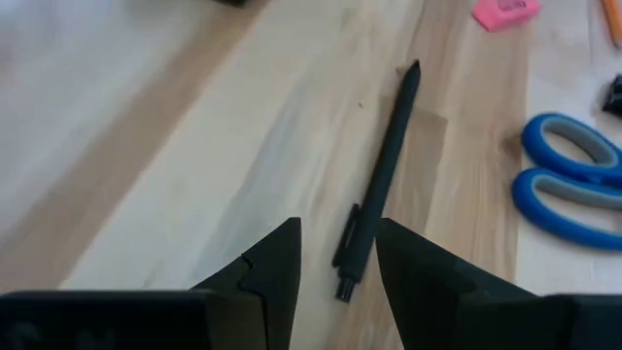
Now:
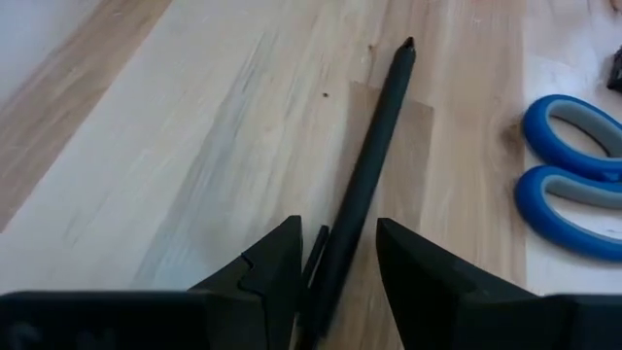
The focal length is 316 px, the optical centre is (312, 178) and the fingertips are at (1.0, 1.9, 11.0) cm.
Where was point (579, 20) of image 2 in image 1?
[581, 54]
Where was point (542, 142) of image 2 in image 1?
[536, 149]
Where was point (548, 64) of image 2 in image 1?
[550, 88]
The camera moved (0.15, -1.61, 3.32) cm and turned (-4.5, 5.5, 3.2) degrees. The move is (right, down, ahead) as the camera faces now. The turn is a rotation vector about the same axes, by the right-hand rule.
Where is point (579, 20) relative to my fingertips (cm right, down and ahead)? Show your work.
Match in image 1: (581, 54)
Lens distortion: small
With the camera's turn undone = (581, 54) rotated by (4.5, -5.5, -3.2) degrees = (533, 21)
Parallax in x = 533 − 579 = -46 px
Pixels from centre = 533 − 312 = 221 px
Depth = (focal length × move right − pixels from centre × move ahead) / parallax = (316 × 0.15 − 221 × 3.32) / (-46) = (47.4 − 733.72) / (-46) = -686.32 / (-46) = 14.9 cm
Right of the camera ≈ 12.8 cm
Down from the camera ≈ -7.5 cm
From the fingertips = (right, down, depth) − fingertips = (12.8, -7.5, 14.9) − (1.0, 1.9, 11.0) = (11.8, -9.4, 3.9) cm
Is that point where the fingertips would close? no
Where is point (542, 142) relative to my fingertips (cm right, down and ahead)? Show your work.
Match in image 1: (536, 149)
Lens distortion: small
With the camera's turn undone = (536, 149) rotated by (4.5, -5.5, -3.2) degrees = (493, 115)
Parallax in x = 493 − 542 = -49 px
Pixels from centre = 493 − 312 = 181 px
Depth = (focal length × move right − pixels from centre × move ahead) / parallax = (316 × 0.15 − 181 × 3.32) / (-49) = (47.4 − 600.92) / (-49) = -553.52 / (-49) = 11.3 cm
Right of the camera = (x − centre x) × depth / focal length = (542 − 312) × 11.3 / 316 = 8.2 cm
Down from the camera = (y − centre y) × depth / focal length = (142 − 178) × 11.3 / 316 = -1.3 cm
From the fingertips = (right, down, depth) − fingertips = (8.2, -1.3, 11.3) − (1.0, 1.9, 11.0) = (7.2, -3.2, 0.3) cm
Is that point where the fingertips would close? no
